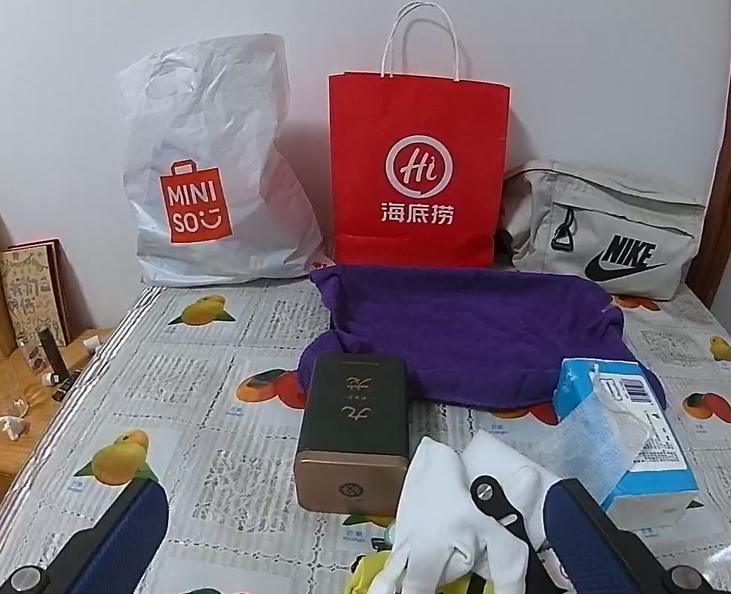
Prompt: Let me know the depth of the spot at [43, 133]. Use inches. A rough figure will do.
Response: 25

Prompt: From where this photo was taken, how far away is the spot at [327, 448]? Use inches. A rough figure will do.
Response: 12

Prompt: Relative to the spot at [629, 589], how far back does the spot at [150, 344] sit? Use inches. A rough figure will do.
Response: 17

Prompt: For this image, determine the depth of the spot at [610, 278]. Use inches. A rough figure will do.
Response: 24

Prompt: Tell me how far into the scene the spot at [720, 186] sits, measured from the camera. Use inches. A rough figure will do.
Response: 26

Prompt: depth of the spot at [684, 411]
Use inches. A rough figure will do.
Response: 16

Prompt: How far do you reckon the spot at [629, 589] is from the spot at [684, 411]? Use inches. A rough figure will do.
Response: 19

